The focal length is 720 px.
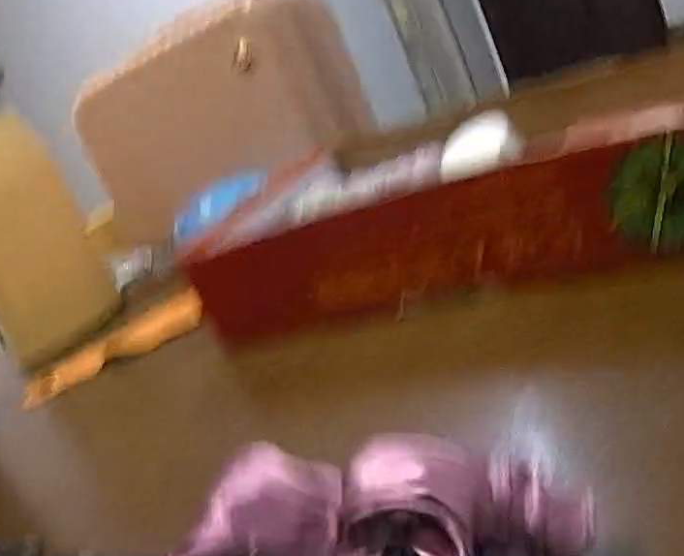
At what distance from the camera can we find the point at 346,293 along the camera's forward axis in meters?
0.400

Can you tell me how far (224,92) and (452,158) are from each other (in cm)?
29.6

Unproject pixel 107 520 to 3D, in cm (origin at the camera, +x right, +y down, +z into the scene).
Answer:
(-11.6, 11.2, 32.2)

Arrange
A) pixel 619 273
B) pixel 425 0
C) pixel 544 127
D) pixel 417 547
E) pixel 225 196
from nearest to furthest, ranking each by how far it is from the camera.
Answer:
pixel 417 547
pixel 619 273
pixel 544 127
pixel 225 196
pixel 425 0

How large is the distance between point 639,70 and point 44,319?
0.588 meters

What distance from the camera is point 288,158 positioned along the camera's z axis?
0.724 m

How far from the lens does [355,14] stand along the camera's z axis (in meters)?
3.277

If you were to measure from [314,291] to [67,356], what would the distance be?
1.185 ft

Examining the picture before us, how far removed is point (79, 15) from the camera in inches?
131.71

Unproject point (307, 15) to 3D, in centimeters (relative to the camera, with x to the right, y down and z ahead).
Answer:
(-4.2, -28.0, 73.1)

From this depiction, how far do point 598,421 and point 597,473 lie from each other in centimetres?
2.8

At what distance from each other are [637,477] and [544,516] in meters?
0.079

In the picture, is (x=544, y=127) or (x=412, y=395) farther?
(x=544, y=127)

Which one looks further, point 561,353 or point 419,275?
point 419,275

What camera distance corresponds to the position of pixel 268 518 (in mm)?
138

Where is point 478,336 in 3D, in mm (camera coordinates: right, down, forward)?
(64, 27, 334)

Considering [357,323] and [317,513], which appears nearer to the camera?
[317,513]

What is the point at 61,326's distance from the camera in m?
0.698

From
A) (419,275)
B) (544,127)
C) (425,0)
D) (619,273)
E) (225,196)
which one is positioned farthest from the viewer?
(425,0)

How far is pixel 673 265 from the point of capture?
12.46 inches

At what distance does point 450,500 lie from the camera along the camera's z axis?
0.421ft

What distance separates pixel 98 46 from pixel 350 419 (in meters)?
3.537

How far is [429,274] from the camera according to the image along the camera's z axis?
373 mm
